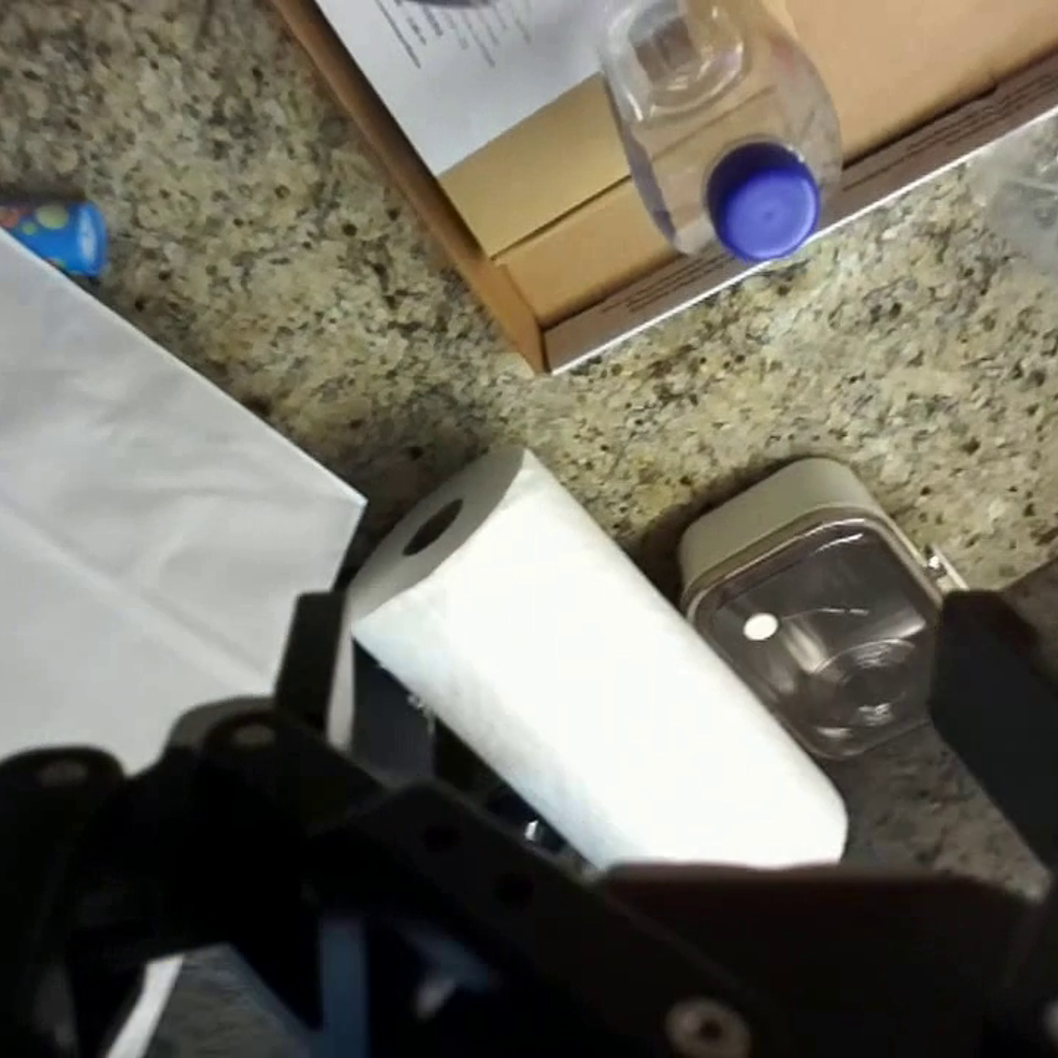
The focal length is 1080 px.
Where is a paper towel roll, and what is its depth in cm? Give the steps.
Location: (587, 678)
Edge pixels: (522, 795), (698, 635)
Apparent size = √((698 − 522)² + (795 − 635)²) = 238 px
Actual size ≈ 12.8 cm
Distance from the camera = focal length × actual size / apparent size = 1080 × 12.8 / 238 = 58.1 cm
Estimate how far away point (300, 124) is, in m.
0.50
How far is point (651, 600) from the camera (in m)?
0.57
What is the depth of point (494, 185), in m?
0.49
